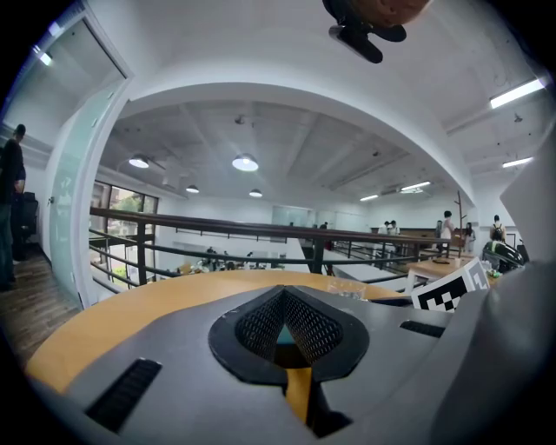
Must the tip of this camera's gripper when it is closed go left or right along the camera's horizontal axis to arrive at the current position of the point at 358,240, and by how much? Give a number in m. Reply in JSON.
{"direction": "right", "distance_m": 0.571}

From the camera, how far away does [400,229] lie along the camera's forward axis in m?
4.644

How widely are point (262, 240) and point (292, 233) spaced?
210.09 inches

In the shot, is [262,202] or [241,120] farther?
[262,202]

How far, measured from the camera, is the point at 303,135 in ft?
10.176

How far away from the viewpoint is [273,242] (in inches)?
238.95

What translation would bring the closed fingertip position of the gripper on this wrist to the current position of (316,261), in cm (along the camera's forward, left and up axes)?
(75.6, -23.4, -21.9)

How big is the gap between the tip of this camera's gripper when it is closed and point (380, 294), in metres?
0.545

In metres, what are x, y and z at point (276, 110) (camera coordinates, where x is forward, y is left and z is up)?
(2.381, 0.101, 2.430)

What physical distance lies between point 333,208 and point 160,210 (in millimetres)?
8179

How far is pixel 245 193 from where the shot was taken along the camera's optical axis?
19.469 feet

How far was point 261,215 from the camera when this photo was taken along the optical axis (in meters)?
6.149

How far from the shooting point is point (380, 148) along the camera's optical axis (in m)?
2.915

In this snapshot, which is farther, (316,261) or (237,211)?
(237,211)

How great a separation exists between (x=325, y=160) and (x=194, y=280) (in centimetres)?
489.1

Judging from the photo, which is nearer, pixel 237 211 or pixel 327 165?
pixel 327 165

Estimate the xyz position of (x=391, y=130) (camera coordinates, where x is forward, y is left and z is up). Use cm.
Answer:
(101.3, -120.6, 99.7)

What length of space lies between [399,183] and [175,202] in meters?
10.142

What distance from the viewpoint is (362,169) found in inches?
167.48

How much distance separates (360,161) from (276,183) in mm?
3577

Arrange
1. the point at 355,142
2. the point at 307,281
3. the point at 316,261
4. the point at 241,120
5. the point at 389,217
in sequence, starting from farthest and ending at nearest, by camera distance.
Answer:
the point at 389,217 → the point at 355,142 → the point at 241,120 → the point at 316,261 → the point at 307,281

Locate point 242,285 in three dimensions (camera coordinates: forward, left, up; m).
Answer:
(0.465, 0.148, -0.246)

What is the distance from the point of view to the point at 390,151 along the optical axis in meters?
2.918

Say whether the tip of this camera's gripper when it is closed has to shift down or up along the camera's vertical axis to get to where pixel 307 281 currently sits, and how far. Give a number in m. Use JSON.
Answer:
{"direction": "down", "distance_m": 0.219}

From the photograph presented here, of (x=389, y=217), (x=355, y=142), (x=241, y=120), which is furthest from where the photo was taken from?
(x=389, y=217)

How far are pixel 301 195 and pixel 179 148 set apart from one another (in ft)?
17.542

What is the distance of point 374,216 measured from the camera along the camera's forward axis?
5.981 meters
